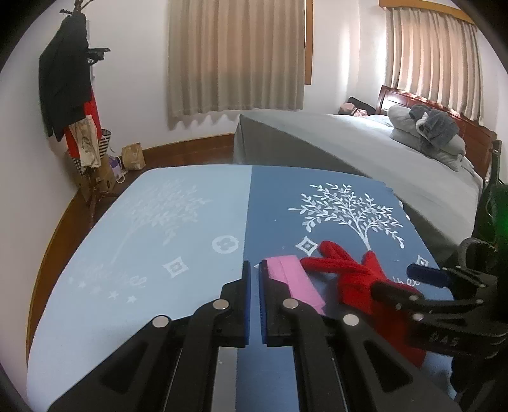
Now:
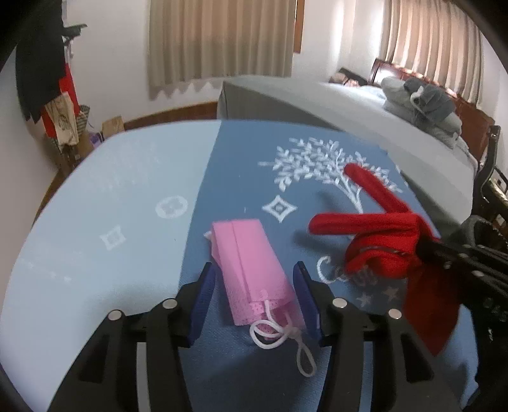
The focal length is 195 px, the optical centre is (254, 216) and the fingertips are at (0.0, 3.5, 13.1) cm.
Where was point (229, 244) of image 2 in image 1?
[279, 274]
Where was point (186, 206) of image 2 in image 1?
[237, 244]
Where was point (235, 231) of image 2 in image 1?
[282, 265]
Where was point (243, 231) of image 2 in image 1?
[287, 264]
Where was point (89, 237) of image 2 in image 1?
[152, 265]
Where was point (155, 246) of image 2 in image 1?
[216, 274]
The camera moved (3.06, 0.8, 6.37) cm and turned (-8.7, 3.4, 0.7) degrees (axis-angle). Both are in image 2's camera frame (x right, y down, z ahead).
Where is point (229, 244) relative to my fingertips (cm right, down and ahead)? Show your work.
Match in image 1: (279, 274)
Lens distortion: small
With the camera's turn undone = (279, 274) rotated by (8.7, -3.4, -0.7) degrees = (267, 242)
Parallax in x = 267 - 229 = 38 px
Pixels from centre = 267 - 254 = 13 px
Depth = (focal length * move right - pixels from centre * move ahead) / parallax = (195 * 3.06 - 13 * 6.37) / 38 = (596.7 - 82.81) / 38 = 513.89 / 38 = 13.5 cm
Right of the camera = (x - centre x) * depth / focal length = (229 - 254) * 13.5 / 195 = -1.7 cm
Down from the camera = (y - centre y) * depth / focal length = (244 - 216) * 13.5 / 195 = 1.9 cm
Offset = (right, down, depth) - fingertips = (-1.7, 1.9, 13.5) - (0.0, 3.5, 13.1) = (-1.7, -1.6, 0.4) cm
Between the fingers? maybe
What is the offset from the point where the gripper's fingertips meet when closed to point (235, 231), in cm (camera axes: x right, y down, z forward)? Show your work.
Match in image 1: (282, 265)
Lens distortion: small
With the camera's turn undone = (282, 265) rotated by (8.7, -3.4, -0.7) degrees = (270, 234)
Parallax in x = 270 - 235 = 35 px
Pixels from centre = 270 - 254 = 16 px
Depth = (focal length * move right - pixels from centre * move ahead) / parallax = (195 * 3.06 - 16 * 6.37) / 35 = (596.7 - 101.92) / 35 = 494.78 / 35 = 14.1 cm
Right of the camera = (x - centre x) * depth / focal length = (235 - 254) * 14.1 / 195 = -1.4 cm
Down from the camera = (y - centre y) * depth / focal length = (231 - 216) * 14.1 / 195 = 1.1 cm
Offset = (right, down, depth) - fingertips = (-1.4, 1.1, 14.1) - (0.0, 3.5, 13.1) = (-1.4, -2.4, 1.0) cm
Between the fingers? no
